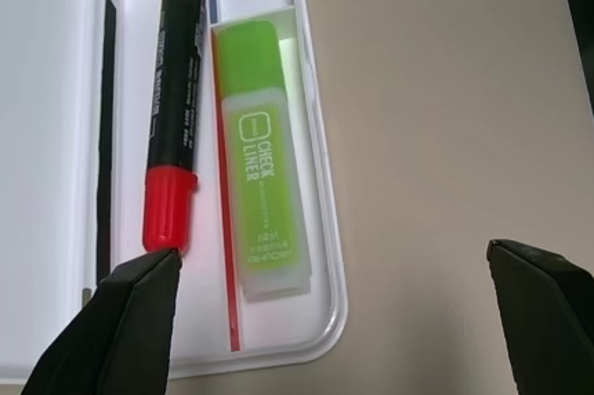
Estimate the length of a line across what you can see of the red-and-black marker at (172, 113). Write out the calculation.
True size ≈ 1.6 cm
Endpoints: (153, 113), (195, 115)
Apparent size = sqrt((195 - 153)^2 + (115 - 113)^2) = 42 px
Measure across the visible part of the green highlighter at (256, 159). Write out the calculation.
True size ≈ 2.4 cm
Endpoints: (228, 164), (293, 154)
Apparent size = sqrt((293 - 228)^2 + (164 - 154)^2) = 66 px
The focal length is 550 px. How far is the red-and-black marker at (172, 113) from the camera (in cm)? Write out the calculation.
Distance = focal length * true size / apparent size = 550 * 1.6 / 42 = 21.0 cm
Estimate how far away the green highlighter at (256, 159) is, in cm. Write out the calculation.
Distance = focal length * true size / apparent size = 550 * 2.4 / 66 = 20.0 cm
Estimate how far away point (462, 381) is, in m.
0.171
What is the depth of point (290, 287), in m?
0.185
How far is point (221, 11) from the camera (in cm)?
24.1
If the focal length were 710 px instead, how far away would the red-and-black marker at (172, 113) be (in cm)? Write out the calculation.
Distance = focal length * true size / apparent size = 710 * 1.6 / 42 = 27.0 cm
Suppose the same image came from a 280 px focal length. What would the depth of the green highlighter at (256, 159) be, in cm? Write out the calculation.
Distance = focal length * true size / apparent size = 280 * 2.4 / 66 = 10.2 cm
